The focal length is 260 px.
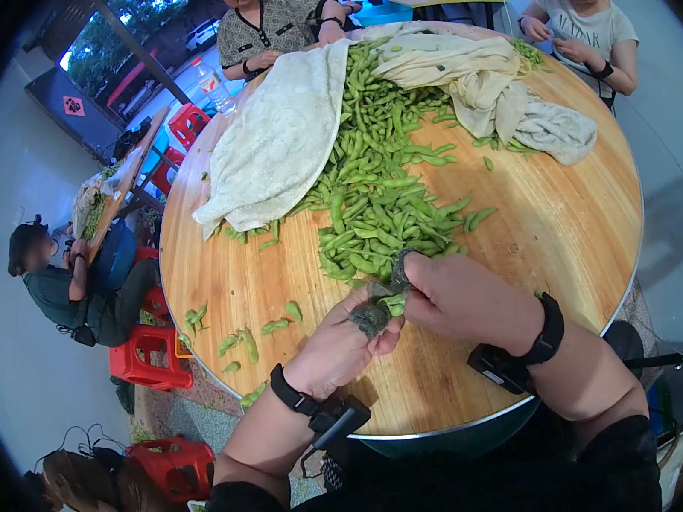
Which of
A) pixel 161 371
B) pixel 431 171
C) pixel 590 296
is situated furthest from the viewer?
pixel 161 371

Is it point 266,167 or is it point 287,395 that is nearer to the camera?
point 287,395

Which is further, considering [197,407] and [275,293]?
[197,407]

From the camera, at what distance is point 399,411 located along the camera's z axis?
250 mm

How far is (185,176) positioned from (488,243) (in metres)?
0.749

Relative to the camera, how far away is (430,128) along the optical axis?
15.34 inches

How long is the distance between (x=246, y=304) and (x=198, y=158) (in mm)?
523

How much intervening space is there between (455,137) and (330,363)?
376 mm

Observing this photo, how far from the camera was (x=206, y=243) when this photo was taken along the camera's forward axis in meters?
0.472

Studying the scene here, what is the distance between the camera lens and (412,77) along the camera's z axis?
0.321 m

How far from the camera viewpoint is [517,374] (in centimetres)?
18.6

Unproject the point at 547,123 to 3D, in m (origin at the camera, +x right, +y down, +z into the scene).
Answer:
(0.312, -0.207, 0.269)

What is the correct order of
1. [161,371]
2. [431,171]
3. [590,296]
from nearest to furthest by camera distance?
[590,296] < [431,171] < [161,371]

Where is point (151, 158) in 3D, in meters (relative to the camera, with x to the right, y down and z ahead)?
(-1.278, -0.647, 1.316)

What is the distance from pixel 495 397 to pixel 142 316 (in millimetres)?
2278

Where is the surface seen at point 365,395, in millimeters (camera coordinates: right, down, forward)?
(26, 161, 270)

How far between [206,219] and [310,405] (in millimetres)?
351

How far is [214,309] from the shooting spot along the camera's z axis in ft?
1.302

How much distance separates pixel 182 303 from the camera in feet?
1.440

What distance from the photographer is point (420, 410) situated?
24.3 centimetres

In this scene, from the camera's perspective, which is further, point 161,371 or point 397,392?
point 161,371

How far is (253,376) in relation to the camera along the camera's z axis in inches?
12.98

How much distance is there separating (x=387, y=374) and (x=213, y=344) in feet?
0.912
